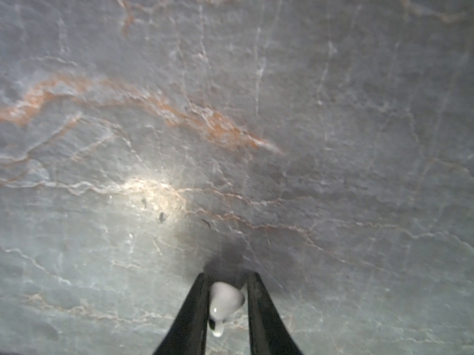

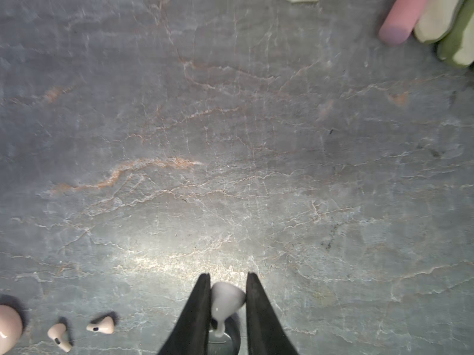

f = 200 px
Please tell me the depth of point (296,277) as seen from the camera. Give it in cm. Point (296,277) appears at a camera distance of 22.3 cm.
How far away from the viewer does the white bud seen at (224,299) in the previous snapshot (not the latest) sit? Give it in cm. The camera is separated from the white bud seen at (224,299) in the previous snapshot (not the latest) by 8.9 cm.
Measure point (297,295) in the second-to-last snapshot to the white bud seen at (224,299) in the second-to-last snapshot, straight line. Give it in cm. Between point (297,295) in the second-to-last snapshot and the white bud seen at (224,299) in the second-to-last snapshot, the distance is 3.6 cm.
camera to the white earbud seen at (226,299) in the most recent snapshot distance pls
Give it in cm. The white earbud seen at (226,299) in the most recent snapshot sits 8.8 cm from the camera.
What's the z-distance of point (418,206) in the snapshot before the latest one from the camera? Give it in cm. In camera coordinates, point (418,206) in the snapshot before the latest one has a depth of 8.5 cm.
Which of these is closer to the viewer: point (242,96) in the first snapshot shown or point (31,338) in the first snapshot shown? Of point (242,96) in the first snapshot shown and point (31,338) in the first snapshot shown, the lower depth value goes to point (242,96) in the first snapshot shown.
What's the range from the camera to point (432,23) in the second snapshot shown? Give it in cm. The camera sees point (432,23) in the second snapshot shown at a depth of 19.8 cm.
